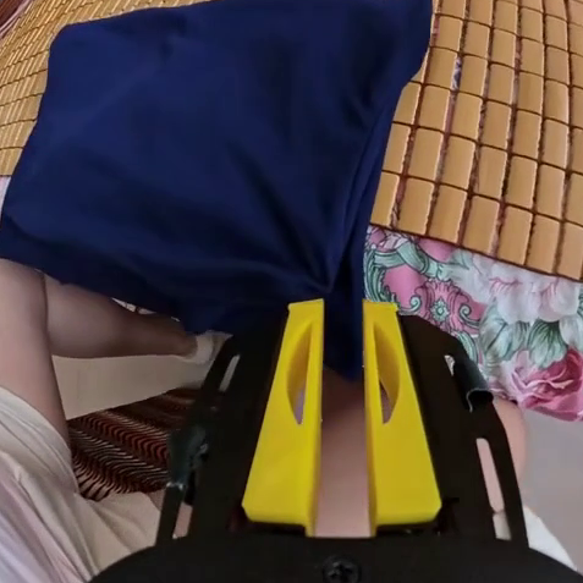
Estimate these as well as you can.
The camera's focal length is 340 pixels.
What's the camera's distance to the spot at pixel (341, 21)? 23.9 cm
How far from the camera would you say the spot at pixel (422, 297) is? 24.5 cm
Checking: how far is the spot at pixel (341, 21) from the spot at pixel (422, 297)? 24.2 cm
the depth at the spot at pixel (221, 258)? 27.0 cm
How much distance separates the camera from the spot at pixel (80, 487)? 36.4 cm
